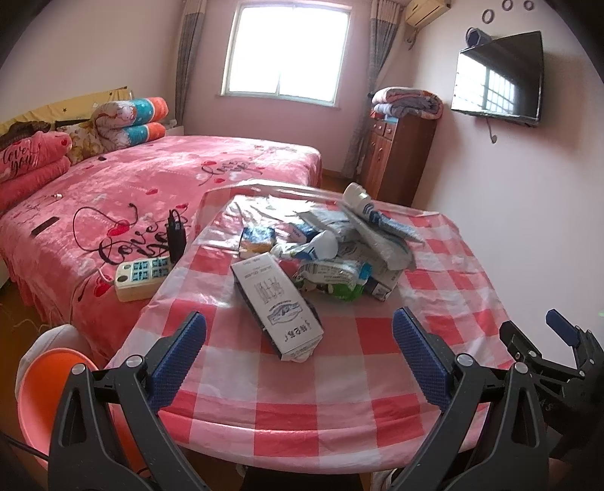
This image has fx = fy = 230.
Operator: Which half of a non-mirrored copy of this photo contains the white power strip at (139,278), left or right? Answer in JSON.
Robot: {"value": "left"}
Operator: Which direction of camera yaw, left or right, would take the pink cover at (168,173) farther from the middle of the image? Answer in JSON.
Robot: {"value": "right"}
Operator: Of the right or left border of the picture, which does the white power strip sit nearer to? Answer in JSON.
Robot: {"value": "left"}
